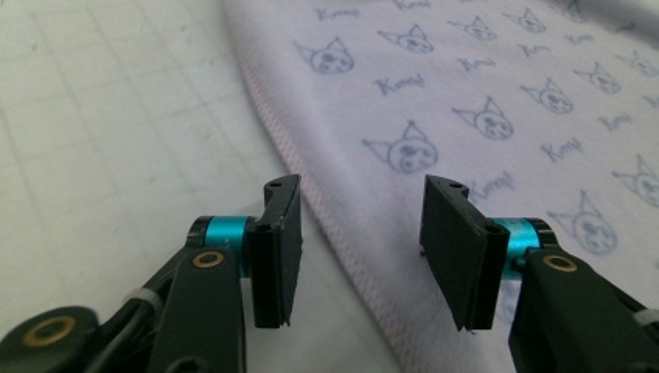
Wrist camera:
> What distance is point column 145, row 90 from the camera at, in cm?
Its depth is about 12.9 cm.
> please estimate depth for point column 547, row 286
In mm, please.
That's 61 mm.
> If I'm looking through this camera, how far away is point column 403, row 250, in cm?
Maybe 9.8 cm.
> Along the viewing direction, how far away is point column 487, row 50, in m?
I'd estimate 0.197 m.
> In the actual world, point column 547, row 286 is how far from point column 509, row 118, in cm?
Looks like 12.8 cm.
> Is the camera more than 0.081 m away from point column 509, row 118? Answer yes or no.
Yes.
